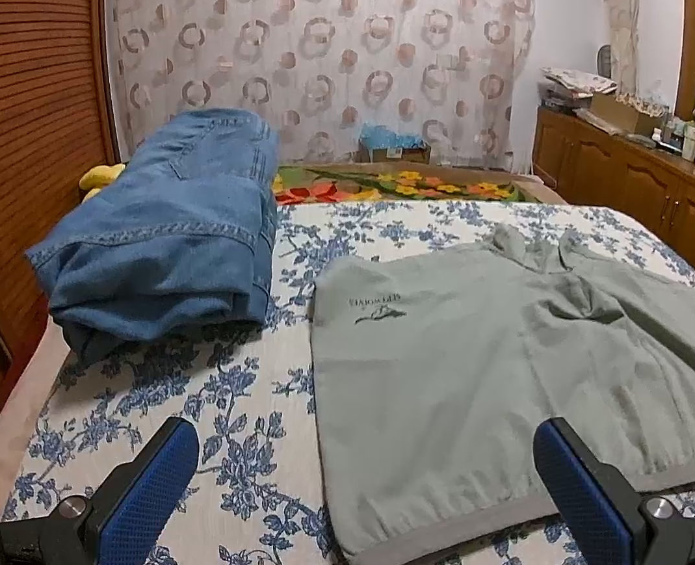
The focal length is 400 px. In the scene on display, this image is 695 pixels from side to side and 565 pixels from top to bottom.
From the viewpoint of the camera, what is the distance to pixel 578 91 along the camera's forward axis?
1649mm

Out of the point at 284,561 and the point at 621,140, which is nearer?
the point at 284,561

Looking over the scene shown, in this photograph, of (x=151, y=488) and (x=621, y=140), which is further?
(x=621, y=140)

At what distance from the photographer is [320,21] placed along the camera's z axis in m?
1.726

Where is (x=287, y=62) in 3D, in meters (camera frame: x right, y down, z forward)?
(-0.311, -1.124, 1.822)

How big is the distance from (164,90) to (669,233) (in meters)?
2.449

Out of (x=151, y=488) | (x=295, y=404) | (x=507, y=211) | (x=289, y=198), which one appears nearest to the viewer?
(x=151, y=488)

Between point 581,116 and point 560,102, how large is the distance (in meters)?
0.218

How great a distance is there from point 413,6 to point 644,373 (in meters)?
2.097

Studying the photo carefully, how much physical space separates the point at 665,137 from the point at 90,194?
7.314 feet

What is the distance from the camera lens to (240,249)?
0.869ft

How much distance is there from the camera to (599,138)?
156.6 cm

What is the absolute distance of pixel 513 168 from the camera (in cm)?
220.7

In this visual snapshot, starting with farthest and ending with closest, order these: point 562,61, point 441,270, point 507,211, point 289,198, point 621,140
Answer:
point 562,61, point 621,140, point 289,198, point 507,211, point 441,270

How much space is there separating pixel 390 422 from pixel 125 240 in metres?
0.203

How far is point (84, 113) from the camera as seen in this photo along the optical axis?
2.947 feet

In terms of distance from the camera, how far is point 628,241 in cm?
43.3

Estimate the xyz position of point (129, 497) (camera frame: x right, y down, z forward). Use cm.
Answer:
(-4.8, 4.5, 6.8)

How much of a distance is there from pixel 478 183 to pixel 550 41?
50.93 inches

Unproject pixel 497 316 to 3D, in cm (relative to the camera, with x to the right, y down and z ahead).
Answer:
(11.8, 2.6, 30.1)

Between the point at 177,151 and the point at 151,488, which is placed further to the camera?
the point at 177,151

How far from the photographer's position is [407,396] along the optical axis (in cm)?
23.4

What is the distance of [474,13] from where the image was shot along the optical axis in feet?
5.610
